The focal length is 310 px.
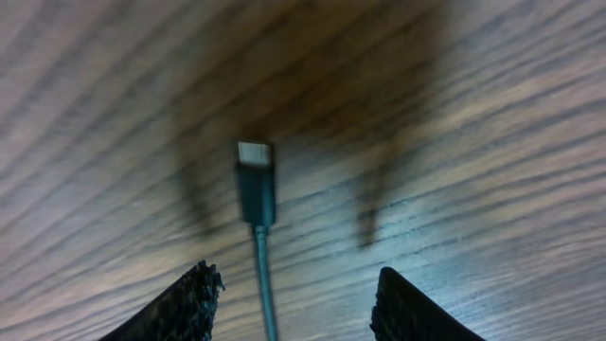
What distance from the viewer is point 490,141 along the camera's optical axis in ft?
0.287

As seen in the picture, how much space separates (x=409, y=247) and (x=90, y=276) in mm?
124

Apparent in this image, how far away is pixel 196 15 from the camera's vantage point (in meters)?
0.077

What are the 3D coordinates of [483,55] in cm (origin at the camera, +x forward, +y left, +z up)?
(7.7, -4.7, 2.9)

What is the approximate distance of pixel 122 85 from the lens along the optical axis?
86mm

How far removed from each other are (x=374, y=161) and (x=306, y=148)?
0.068 feet

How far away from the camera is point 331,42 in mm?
78

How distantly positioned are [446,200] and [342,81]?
5.1cm

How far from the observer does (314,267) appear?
0.113 meters

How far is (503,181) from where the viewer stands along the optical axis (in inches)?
3.67

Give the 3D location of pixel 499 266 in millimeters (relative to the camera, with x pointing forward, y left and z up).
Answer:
(108, -71, -35)

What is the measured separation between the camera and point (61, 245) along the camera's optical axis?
115mm

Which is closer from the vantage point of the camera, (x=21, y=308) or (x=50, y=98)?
(x=50, y=98)

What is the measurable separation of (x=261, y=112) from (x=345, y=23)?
0.032 metres

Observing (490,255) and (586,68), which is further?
(490,255)

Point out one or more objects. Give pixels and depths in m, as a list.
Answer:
- table [492, 133]: 0.086 m
- charger [256, 185]: 0.094 m

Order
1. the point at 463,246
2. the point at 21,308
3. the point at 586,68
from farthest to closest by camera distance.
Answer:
the point at 21,308 > the point at 463,246 > the point at 586,68

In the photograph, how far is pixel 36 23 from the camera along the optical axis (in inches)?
3.13
